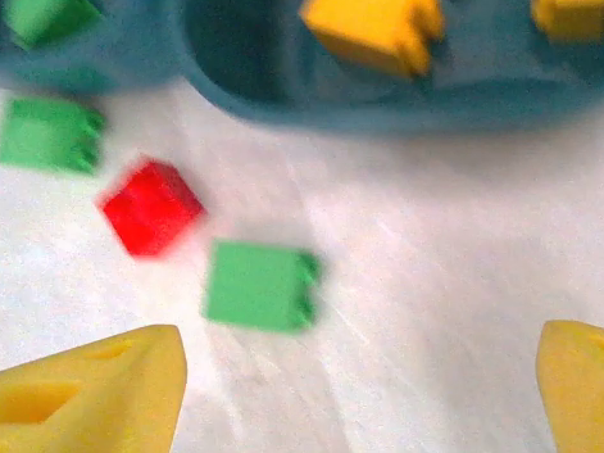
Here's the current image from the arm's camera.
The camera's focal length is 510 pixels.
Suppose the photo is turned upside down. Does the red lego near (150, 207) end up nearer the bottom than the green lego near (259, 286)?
yes
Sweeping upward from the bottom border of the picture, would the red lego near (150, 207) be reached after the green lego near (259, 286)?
yes
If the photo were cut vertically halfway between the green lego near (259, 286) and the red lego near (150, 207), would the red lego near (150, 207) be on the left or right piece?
left
